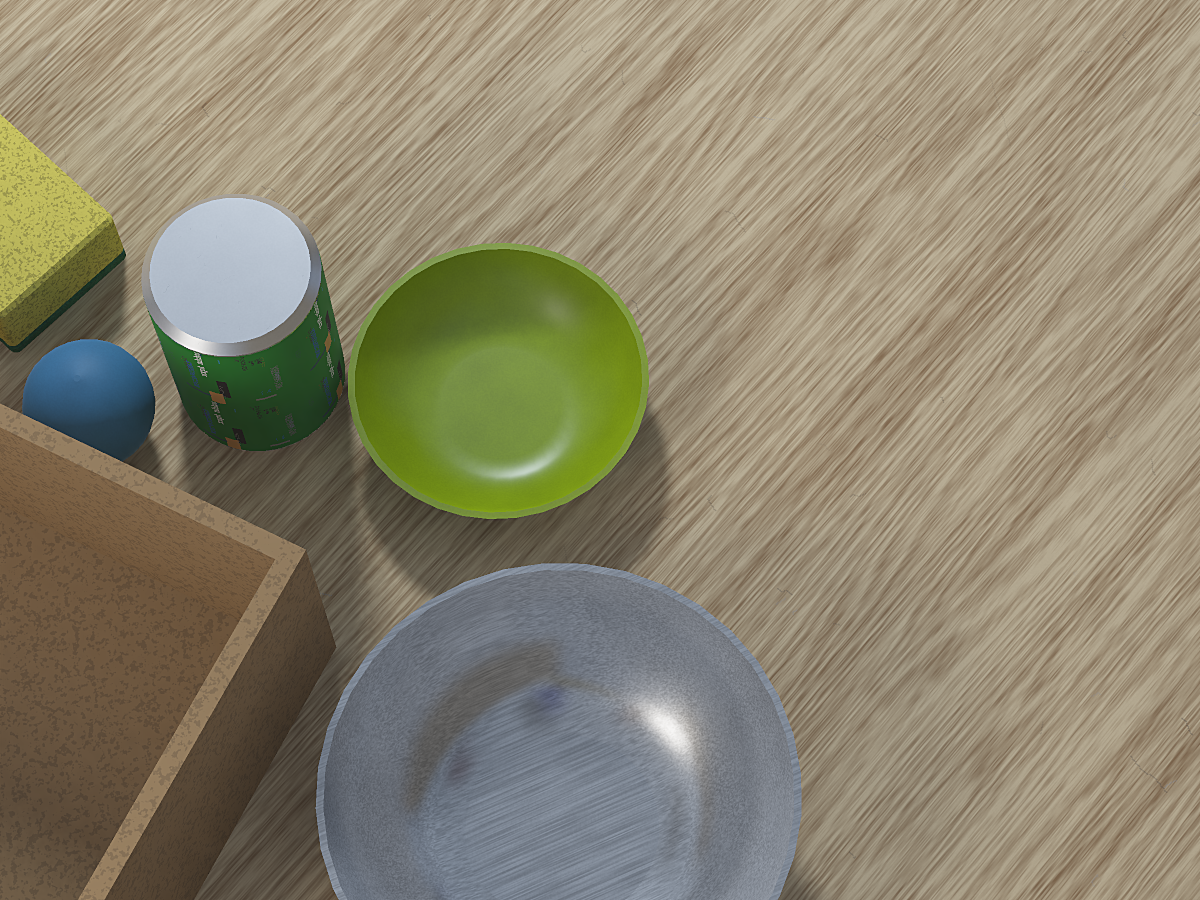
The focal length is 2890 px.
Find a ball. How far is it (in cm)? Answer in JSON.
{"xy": [92, 396], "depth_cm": 122.0}
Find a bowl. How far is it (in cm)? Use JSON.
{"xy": [498, 380], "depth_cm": 127.6}
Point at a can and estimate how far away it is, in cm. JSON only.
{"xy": [245, 321], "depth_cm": 117.1}
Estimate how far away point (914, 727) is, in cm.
121.7
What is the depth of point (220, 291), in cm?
117.7
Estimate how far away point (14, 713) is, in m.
1.221
